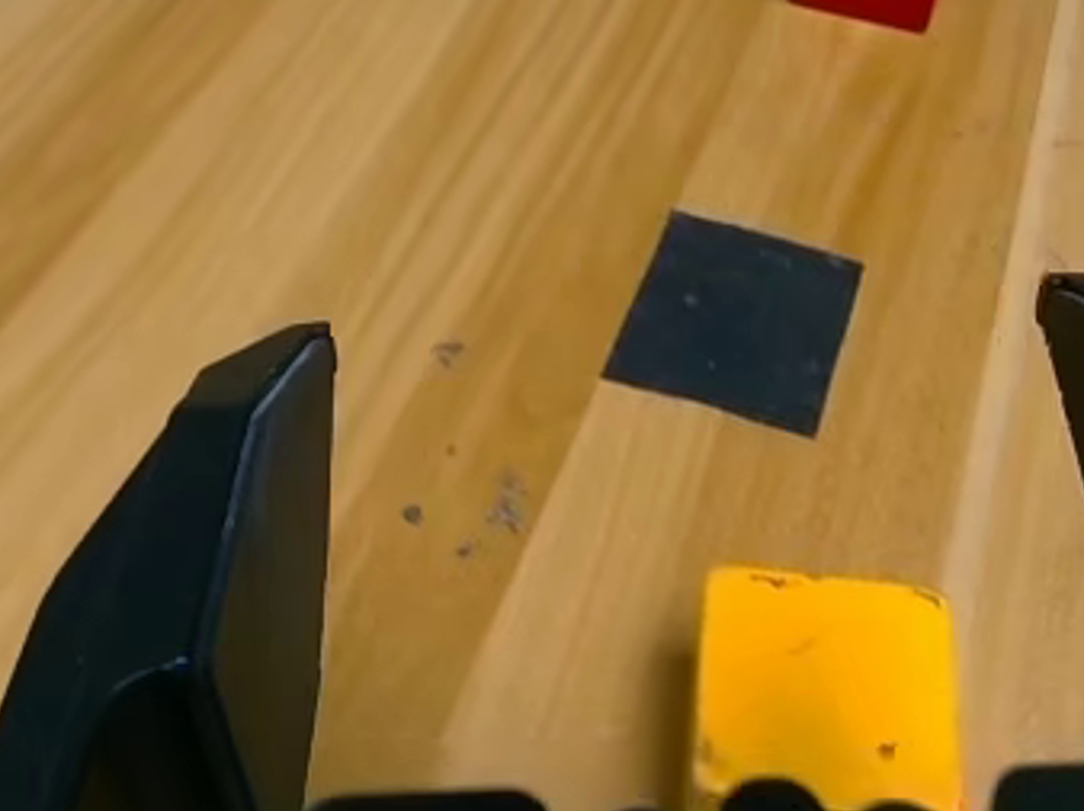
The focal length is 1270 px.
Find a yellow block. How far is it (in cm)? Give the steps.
Position in the image: (825, 671)
Opposite edges: (697, 705), (957, 705)
Size in the image = 957 - 697 = 260 px
Real size ~ 4.0 cm
Distance from the camera = focal length * real size / size in the image = 1270 * 4.0 / 260 = 19.5 cm
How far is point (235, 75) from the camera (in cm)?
35.5
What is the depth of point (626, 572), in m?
0.253
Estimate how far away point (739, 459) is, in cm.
26.9
